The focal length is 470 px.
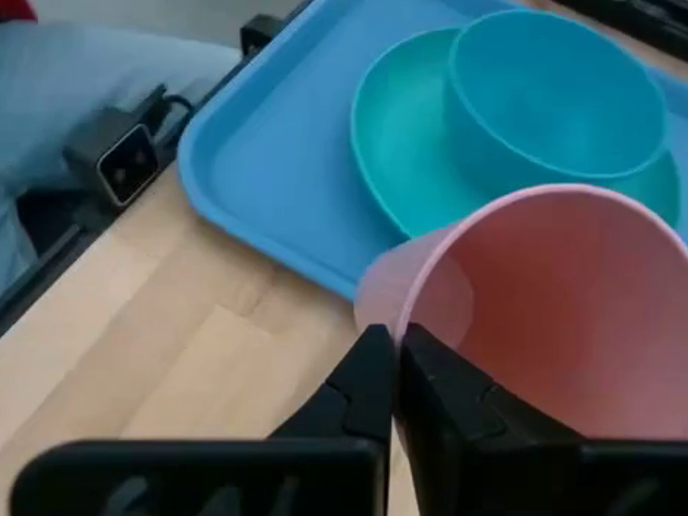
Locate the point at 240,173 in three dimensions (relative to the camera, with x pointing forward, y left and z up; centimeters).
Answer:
(34.3, 7.5, 6.2)

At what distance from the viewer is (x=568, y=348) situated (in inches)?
5.58

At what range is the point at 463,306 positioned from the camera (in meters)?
0.181

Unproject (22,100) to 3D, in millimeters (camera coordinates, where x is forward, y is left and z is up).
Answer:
(585, 402, 197)

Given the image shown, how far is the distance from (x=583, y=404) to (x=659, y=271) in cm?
4.2

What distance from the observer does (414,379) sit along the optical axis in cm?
8.2

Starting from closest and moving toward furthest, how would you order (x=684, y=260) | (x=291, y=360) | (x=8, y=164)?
(x=684, y=260)
(x=291, y=360)
(x=8, y=164)

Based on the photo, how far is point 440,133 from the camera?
36.7cm

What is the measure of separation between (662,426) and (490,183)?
22.1 centimetres

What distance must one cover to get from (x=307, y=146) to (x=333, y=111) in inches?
1.71

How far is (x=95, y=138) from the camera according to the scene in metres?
0.279

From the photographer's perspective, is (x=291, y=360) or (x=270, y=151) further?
(x=270, y=151)

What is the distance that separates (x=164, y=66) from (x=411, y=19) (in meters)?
0.363

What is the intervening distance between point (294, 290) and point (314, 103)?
0.165 meters

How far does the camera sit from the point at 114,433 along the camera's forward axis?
257 millimetres

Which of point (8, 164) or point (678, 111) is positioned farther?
point (8, 164)

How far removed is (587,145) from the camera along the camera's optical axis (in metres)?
0.348

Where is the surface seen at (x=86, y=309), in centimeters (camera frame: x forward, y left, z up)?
(28.5, 15.7, -3.1)

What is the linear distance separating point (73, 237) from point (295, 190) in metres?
0.150

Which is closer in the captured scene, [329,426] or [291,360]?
[329,426]

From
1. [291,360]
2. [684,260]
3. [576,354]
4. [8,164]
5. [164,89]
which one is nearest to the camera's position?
[684,260]

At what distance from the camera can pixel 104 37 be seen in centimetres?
64.6

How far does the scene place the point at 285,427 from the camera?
2.44 inches
